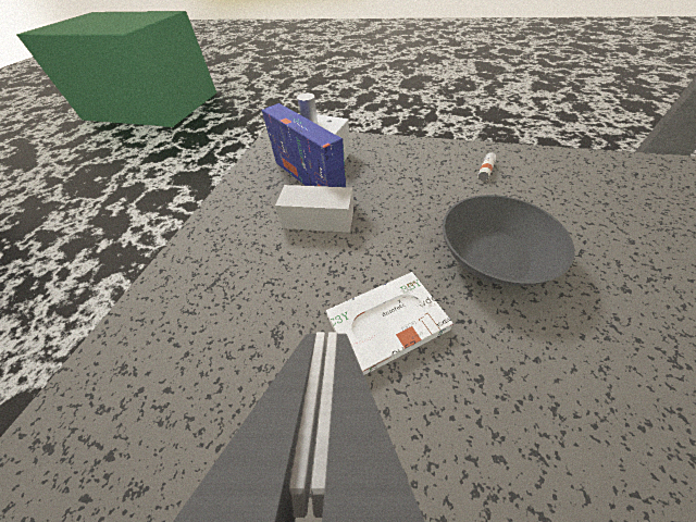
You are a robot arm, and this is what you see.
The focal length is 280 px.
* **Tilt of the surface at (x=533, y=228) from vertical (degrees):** 36 degrees
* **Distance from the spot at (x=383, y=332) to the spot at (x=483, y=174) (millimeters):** 262 mm
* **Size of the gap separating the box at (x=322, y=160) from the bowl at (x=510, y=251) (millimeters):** 131 mm
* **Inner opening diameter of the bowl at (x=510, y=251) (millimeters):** 111 mm
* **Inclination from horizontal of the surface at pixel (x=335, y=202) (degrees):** 1 degree
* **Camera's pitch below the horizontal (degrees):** 51 degrees
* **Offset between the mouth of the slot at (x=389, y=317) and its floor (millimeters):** 4 mm
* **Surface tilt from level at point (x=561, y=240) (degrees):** 66 degrees
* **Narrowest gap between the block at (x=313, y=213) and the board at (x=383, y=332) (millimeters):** 88 mm
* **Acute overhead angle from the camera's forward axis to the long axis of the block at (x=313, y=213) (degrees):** 79 degrees
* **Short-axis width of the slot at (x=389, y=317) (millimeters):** 31 mm
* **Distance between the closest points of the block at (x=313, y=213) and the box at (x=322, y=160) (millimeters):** 9 mm
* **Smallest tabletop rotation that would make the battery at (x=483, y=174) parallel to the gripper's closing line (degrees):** 62 degrees
